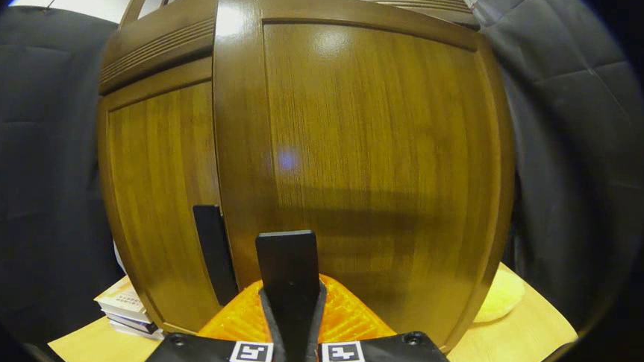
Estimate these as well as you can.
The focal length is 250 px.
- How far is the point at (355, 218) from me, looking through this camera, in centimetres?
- 14.7 centimetres
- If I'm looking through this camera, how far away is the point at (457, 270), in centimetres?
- 16.1 centimetres
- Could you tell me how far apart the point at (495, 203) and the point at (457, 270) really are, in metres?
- 0.067 metres
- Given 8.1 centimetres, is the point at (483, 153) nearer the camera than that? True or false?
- false
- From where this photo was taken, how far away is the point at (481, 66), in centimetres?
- 14.0 centimetres
